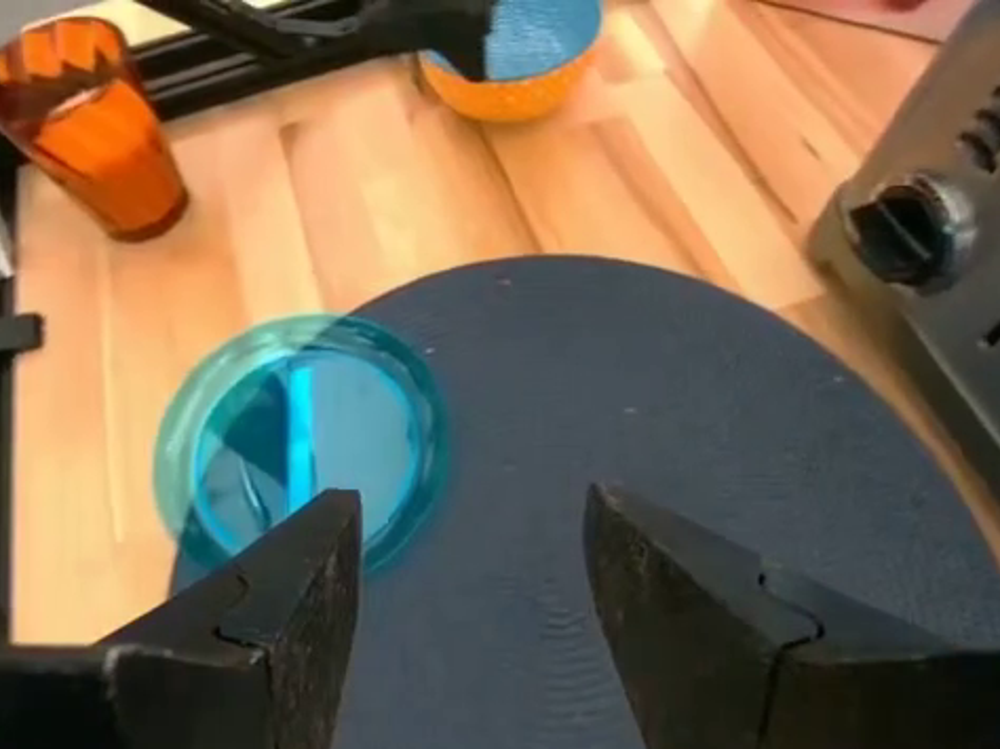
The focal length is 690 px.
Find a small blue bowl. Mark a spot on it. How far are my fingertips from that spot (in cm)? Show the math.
Where the fingertips would meet: at (482, 501), depth ≈ 10.9 cm
Small blue bowl: at (302, 414), depth ≈ 37.8 cm
Forward = object depth − fingertip depth = 37.8 − 10.9 = 26.9 cm
Right of the fingertips ≈ -7.3 cm
Down from the fingertips ≈ -0.2 cm
Straight-line distance = √(forward² + right² + down²) = √(26.9² + (-7.3)² + (-0.2)²) = 27.9 cm
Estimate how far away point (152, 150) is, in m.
0.423
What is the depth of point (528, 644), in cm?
30.9
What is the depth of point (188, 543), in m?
0.350
